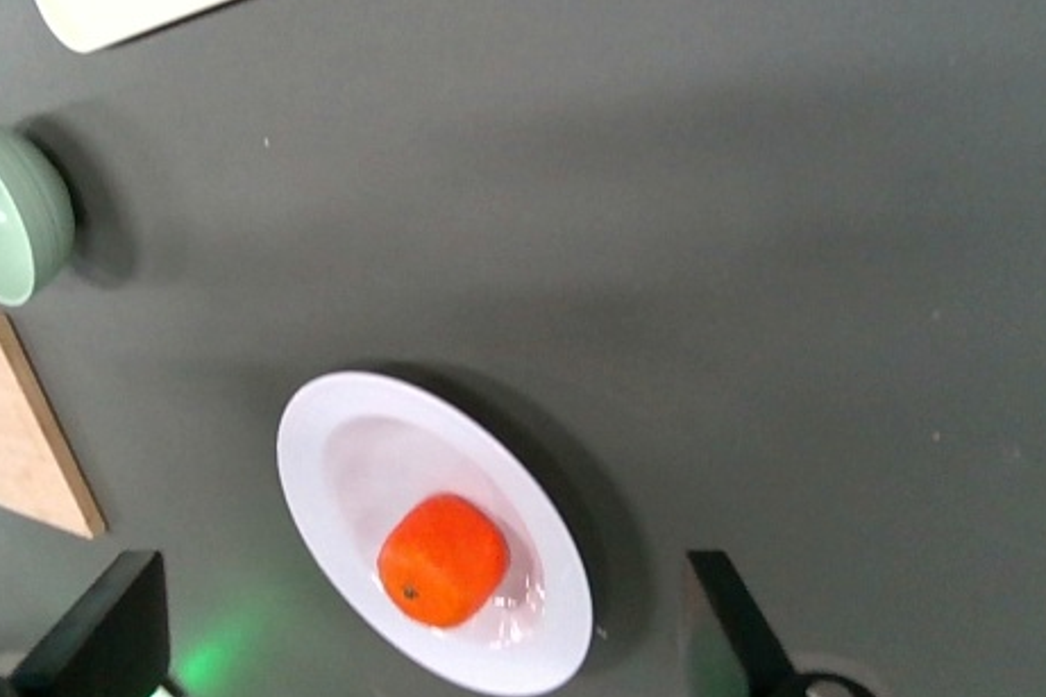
Would you need to add to the plate located at 327,446's x-coordinate to reach the centre's x?
A: no
B: yes
-> B
Nudging the plate located at 327,446 so it sits nearer the image's vertical centre line means moving it which way, left or right?
A: left
B: right
-> B
